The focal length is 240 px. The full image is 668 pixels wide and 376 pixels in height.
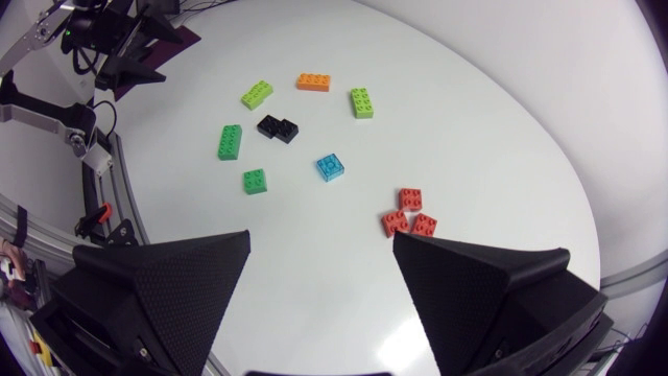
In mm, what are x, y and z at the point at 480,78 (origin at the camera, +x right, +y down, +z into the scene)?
(423, -264, 507)

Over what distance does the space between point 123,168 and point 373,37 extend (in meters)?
0.699

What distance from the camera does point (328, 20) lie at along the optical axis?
2.017 ft

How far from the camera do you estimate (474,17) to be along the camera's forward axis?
44.1 cm

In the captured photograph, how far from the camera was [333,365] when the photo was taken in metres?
0.248

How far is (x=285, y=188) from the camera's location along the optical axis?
0.366m

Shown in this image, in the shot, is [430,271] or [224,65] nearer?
[430,271]

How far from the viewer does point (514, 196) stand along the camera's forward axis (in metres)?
0.355

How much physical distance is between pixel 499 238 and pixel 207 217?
494 millimetres

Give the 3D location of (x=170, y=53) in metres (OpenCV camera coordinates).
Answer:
(-0.502, -0.396, 0.577)

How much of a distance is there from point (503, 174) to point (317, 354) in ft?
1.496

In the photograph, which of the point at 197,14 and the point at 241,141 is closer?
the point at 241,141

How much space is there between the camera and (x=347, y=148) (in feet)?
1.309

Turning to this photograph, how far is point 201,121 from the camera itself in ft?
1.419

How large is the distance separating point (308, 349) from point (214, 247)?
27.4cm

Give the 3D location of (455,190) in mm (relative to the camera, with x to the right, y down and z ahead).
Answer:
(223, 25, 363)

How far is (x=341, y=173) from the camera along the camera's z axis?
0.377 metres

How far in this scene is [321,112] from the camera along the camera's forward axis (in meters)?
0.436

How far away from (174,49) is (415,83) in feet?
2.420

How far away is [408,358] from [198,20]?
3.759ft

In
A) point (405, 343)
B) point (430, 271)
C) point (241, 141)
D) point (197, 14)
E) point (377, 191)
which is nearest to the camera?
point (430, 271)

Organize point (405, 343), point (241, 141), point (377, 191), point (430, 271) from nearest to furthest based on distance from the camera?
point (430, 271) < point (405, 343) < point (377, 191) < point (241, 141)
